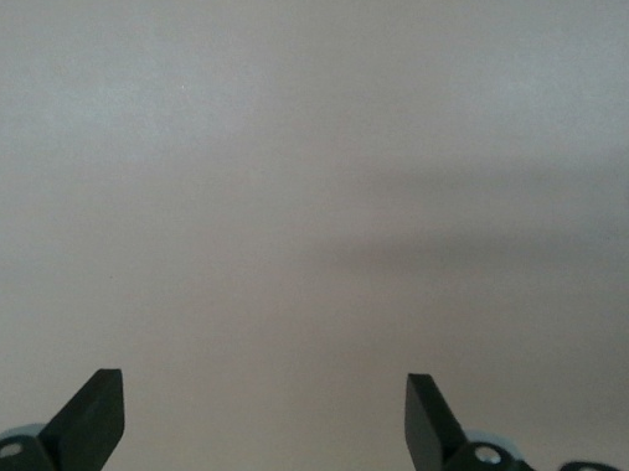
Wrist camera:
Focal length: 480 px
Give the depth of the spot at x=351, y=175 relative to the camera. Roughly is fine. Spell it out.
Fifty-nine centimetres

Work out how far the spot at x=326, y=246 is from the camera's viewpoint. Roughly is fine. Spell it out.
Sixty-one centimetres

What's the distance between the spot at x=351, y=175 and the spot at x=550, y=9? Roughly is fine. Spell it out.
Thirty centimetres

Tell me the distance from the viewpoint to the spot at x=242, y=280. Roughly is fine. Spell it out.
Sixty-one centimetres

